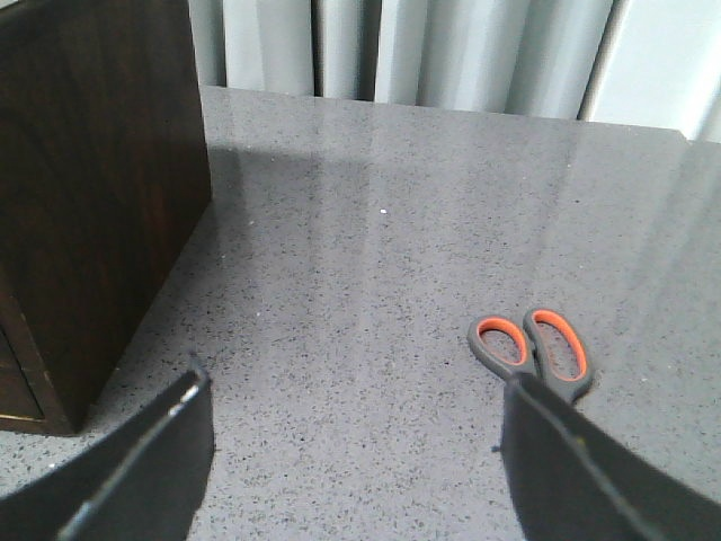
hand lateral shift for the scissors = 115mm right
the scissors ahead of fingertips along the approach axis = 219mm
